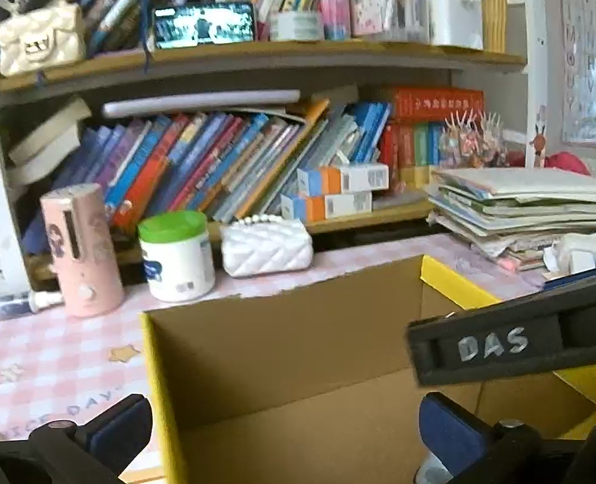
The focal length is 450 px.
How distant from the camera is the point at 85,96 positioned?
0.630 meters

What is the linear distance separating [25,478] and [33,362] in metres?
0.460

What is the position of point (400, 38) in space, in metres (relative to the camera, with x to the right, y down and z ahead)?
(0.163, -0.332, 0.656)

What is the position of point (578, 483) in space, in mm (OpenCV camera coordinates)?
(52, 42, 60)

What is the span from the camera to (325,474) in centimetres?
30.1

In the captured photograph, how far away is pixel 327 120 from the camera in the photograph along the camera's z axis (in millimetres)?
758

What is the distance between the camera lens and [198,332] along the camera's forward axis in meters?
0.330

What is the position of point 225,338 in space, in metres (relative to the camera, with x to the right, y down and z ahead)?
(-0.057, 0.075, 0.340)

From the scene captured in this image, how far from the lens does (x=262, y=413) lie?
366mm

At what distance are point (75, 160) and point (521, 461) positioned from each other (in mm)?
714

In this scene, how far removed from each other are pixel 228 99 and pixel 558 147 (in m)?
1.094

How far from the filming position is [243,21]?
0.638m

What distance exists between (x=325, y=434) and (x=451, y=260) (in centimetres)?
41.2

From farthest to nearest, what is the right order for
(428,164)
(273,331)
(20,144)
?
(428,164) → (20,144) → (273,331)

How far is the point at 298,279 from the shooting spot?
2.044 ft

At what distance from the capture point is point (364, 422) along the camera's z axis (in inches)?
13.88

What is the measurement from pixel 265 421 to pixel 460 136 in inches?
25.49

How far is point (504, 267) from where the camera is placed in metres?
0.629

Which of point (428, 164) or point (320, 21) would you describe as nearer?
point (320, 21)

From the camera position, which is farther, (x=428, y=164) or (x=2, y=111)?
(x=428, y=164)

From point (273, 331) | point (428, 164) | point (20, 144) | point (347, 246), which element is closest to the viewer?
point (273, 331)

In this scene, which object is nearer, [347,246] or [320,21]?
[320,21]

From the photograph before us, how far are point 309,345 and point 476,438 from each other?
276 mm
